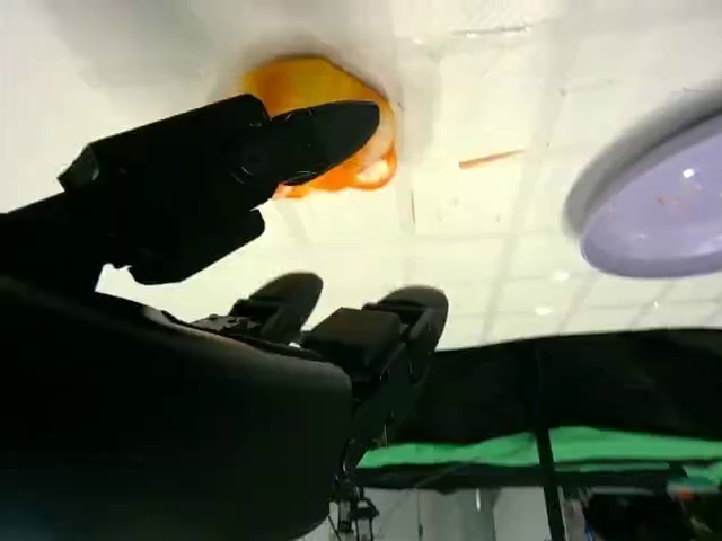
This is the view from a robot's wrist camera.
1. Not the pixel distance, the real one: how far is the spot at pixel (122, 19) from the bread seen at (315, 76)?
A: 3.6 inches
B: 2.0 inches
A
2. In this picture, how far from the camera is the bread seen at (315, 76)?
A: 8.5 inches
B: 45.6 inches
C: 14.9 inches
D: 26.0 inches
A
3. Give me the range from the camera to the spot at pixel (646, 201).
A: 12.5 inches
B: 20.0 inches
A
4. Say the depth of the spot at pixel (217, 97).
A: 19.9 inches
B: 9.5 inches
B
5. What is the true 3D distance from the spot at pixel (217, 97) to the spot at pixel (651, 377)?
A: 22.2 inches
B: 34.9 inches
C: 14.2 inches
B
6. What's the range from the camera to the spot at pixel (122, 19)?
A: 8.0 inches
B: 3.9 inches
C: 1.9 inches
A
